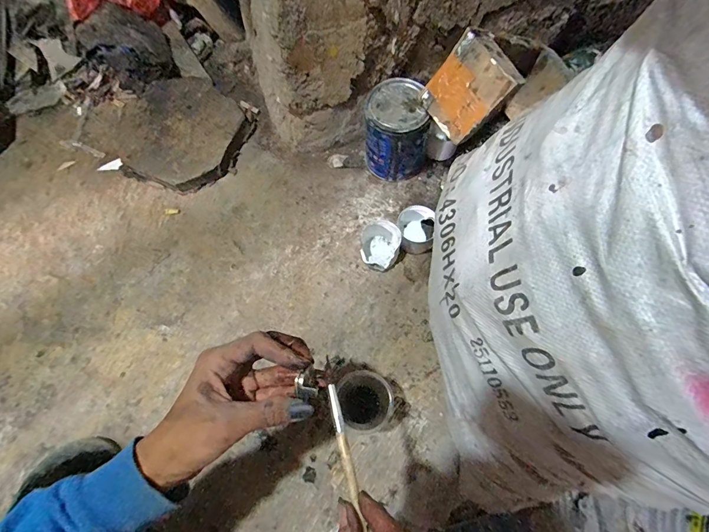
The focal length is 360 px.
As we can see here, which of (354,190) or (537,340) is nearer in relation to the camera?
(537,340)

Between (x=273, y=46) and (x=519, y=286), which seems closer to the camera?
(x=519, y=286)

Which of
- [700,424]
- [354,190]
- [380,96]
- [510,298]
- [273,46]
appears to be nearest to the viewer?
[700,424]

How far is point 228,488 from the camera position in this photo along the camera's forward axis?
47.9cm

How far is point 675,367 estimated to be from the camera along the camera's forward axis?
209mm

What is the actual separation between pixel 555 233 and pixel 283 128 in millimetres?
551

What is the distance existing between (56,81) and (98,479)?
78.5cm

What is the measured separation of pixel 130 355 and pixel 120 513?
1.152 feet

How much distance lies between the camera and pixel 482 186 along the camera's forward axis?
0.365 m

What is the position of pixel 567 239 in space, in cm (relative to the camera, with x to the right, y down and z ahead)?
(14.8, -1.8, 25.3)

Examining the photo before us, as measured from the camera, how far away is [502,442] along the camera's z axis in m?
0.366

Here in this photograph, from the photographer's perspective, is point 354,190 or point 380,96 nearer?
point 380,96

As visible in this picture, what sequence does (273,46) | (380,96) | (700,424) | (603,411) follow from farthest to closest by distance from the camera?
(380,96), (273,46), (603,411), (700,424)

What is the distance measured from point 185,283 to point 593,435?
0.563m

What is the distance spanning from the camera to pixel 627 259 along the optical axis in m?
0.216

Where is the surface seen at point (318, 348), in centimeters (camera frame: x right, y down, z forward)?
(-5.5, 12.5, 55.2)

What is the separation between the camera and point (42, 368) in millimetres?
537

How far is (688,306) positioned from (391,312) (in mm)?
402

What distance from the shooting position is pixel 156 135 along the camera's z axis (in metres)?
0.663

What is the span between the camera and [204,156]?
644 mm

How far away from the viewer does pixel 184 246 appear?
614mm

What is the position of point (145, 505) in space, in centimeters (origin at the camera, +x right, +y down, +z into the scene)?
(-14.5, 16.7, 25.3)

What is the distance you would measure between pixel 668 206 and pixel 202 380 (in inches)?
12.50
